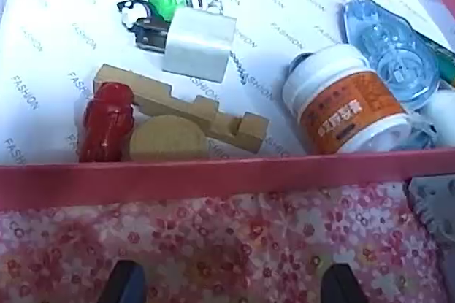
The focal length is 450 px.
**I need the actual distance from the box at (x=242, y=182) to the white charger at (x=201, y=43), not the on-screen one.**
65 mm

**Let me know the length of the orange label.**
38 mm

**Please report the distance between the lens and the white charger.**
189 mm

